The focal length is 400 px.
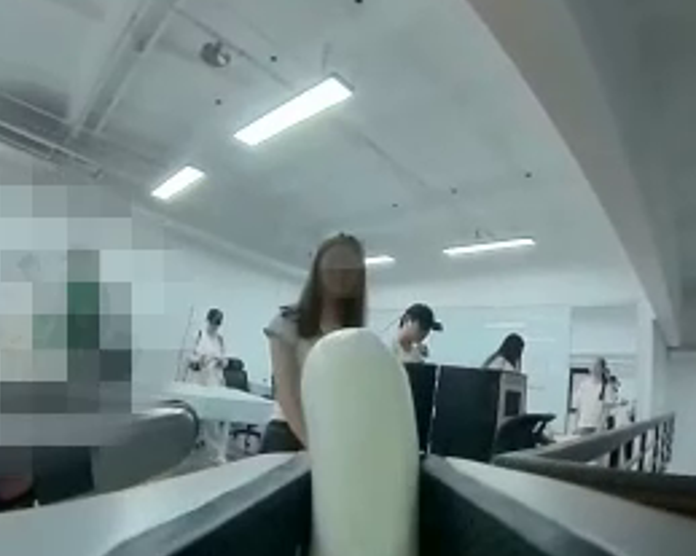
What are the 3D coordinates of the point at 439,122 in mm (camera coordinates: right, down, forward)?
(855, -1475, 3624)

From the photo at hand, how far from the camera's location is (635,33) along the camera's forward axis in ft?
6.817

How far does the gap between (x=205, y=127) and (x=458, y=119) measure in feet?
9.121

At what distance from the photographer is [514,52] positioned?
3.628 ft

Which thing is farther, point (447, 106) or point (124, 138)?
point (124, 138)

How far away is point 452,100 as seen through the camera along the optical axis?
3.295 metres

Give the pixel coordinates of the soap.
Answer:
[350,522]

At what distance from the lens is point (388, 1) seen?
2.426 meters

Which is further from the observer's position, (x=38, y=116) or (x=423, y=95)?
(x=38, y=116)

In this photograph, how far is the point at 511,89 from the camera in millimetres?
3010

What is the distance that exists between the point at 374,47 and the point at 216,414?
10.452 ft

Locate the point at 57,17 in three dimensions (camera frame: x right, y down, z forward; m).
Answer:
(-2.441, -2.141, 2.637)

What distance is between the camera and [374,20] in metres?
2.600

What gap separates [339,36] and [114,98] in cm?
242.7

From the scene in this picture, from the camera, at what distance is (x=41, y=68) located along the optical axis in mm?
3286

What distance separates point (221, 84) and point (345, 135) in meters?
1.346

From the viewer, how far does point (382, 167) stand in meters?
4.650

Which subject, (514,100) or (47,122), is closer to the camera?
(514,100)
